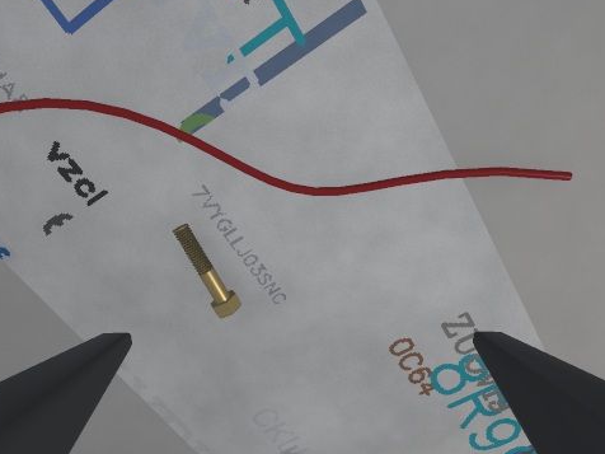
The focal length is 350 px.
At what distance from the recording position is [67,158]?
15.9 centimetres

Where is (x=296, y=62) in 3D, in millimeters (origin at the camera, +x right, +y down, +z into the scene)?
(-2, -67, 145)

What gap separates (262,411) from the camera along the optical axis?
20.7cm

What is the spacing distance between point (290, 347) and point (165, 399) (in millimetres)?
81

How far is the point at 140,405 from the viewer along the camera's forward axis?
0.206 m

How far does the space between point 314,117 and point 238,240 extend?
68 mm

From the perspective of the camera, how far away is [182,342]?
19.1cm

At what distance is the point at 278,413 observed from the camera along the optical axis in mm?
207

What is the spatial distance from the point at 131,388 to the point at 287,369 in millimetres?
91

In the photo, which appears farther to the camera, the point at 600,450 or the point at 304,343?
the point at 304,343

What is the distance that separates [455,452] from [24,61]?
302 mm

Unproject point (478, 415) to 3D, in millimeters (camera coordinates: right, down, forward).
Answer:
(104, 111, 207)

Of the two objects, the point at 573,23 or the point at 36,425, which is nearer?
the point at 36,425

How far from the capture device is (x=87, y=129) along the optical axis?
0.155 metres

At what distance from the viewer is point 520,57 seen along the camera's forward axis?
5.67 inches

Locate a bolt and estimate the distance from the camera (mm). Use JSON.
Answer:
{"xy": [207, 274], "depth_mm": 167}

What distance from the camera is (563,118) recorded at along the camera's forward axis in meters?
0.152

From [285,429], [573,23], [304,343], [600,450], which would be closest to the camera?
[600,450]
